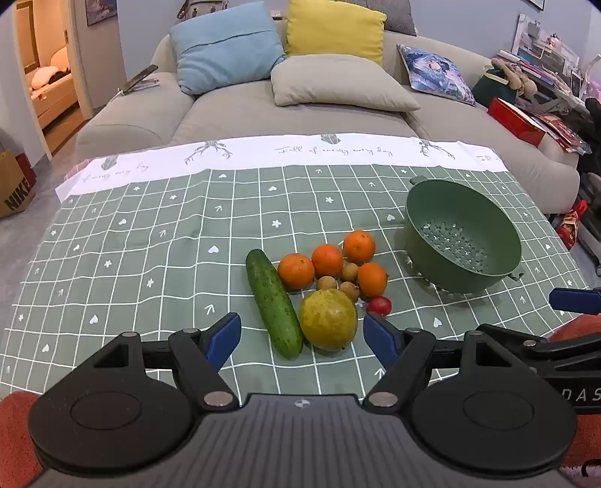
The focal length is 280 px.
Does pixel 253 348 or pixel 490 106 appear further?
pixel 490 106

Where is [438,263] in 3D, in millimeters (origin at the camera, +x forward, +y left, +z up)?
(312, -166, -16)

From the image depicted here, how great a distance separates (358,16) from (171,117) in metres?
0.899

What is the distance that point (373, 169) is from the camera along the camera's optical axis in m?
0.555

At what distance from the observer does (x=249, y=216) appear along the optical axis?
0.443m

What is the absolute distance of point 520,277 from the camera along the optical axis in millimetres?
282

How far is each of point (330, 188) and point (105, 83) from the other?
8.917 feet

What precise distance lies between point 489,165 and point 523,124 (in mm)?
495

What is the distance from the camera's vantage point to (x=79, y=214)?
442 mm

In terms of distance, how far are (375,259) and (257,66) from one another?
0.919m

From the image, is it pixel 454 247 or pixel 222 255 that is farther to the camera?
pixel 454 247

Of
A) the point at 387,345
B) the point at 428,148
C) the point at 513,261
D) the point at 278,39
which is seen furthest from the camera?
the point at 278,39

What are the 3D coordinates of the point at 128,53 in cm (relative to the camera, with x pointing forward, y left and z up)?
(100.5, 93.4, 106.1)

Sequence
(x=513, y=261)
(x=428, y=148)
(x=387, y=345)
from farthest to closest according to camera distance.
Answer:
(x=428, y=148)
(x=513, y=261)
(x=387, y=345)

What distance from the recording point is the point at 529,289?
1.188 feet

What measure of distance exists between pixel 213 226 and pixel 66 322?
28.5 cm

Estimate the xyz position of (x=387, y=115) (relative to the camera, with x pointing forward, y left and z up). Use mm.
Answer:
(772, -266, 421)

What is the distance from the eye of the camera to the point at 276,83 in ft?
2.487

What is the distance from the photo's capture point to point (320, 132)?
2.185 ft

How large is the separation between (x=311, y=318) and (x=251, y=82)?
3.235 ft

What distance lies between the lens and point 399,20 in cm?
97.5

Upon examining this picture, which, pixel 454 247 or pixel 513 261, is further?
pixel 454 247

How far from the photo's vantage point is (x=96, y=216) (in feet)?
1.440
